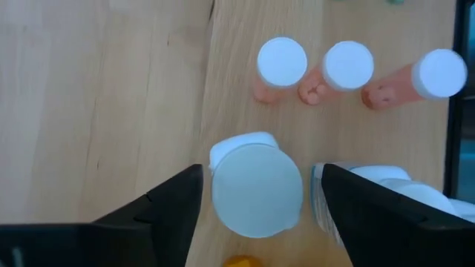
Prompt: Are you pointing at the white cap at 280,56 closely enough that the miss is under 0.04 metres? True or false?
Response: False.

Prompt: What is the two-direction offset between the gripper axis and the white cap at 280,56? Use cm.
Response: Move the gripper 1.2 centimetres right and 5.1 centimetres up.

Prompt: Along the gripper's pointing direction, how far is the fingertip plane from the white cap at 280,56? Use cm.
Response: 3.7 centimetres ahead.

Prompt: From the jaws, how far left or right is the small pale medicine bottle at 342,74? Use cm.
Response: Estimate: 4.4 centimetres right.

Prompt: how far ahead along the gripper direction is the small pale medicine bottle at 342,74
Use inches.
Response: 1.3 inches along the approach axis.

